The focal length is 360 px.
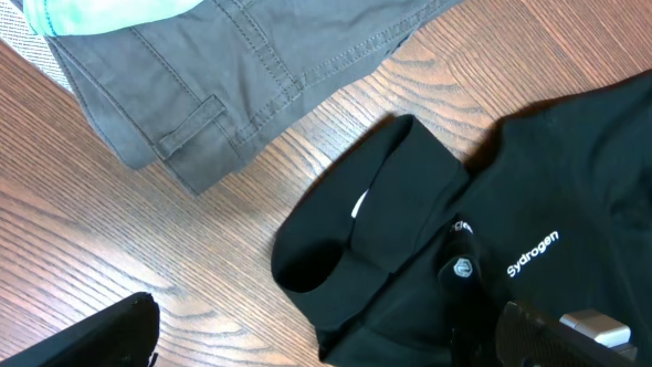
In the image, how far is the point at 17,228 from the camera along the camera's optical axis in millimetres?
269

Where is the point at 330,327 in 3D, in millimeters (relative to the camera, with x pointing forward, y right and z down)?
(301, 4, 122)

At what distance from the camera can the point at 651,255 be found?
36.6 centimetres

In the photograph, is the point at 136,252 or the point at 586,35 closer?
the point at 136,252

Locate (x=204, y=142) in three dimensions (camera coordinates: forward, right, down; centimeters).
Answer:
(21.5, -7.2, -2.5)

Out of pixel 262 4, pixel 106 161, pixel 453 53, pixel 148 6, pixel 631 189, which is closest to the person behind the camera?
pixel 148 6

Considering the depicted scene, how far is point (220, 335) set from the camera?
30.9 cm

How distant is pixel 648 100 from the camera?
33.1 centimetres

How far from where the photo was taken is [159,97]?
0.693 ft

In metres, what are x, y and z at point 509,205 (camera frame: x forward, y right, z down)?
(0.323, 0.168, 0.020)

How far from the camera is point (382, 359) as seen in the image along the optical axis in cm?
31.6

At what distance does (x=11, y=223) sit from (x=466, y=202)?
0.359 meters

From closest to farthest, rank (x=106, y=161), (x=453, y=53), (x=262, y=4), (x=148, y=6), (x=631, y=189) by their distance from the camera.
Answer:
(x=148, y=6), (x=262, y=4), (x=106, y=161), (x=453, y=53), (x=631, y=189)

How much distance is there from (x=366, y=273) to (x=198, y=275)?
0.138m

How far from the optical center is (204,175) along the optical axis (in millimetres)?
220

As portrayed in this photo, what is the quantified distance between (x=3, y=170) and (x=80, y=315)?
0.406ft

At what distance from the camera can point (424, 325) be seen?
0.316 metres

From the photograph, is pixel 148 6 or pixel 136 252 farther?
pixel 136 252

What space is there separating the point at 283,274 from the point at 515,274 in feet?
0.736

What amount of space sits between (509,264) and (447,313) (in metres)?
0.080

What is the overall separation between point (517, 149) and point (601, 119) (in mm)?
95

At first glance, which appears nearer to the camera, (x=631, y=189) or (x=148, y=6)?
(x=148, y=6)

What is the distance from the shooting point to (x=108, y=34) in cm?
20.7
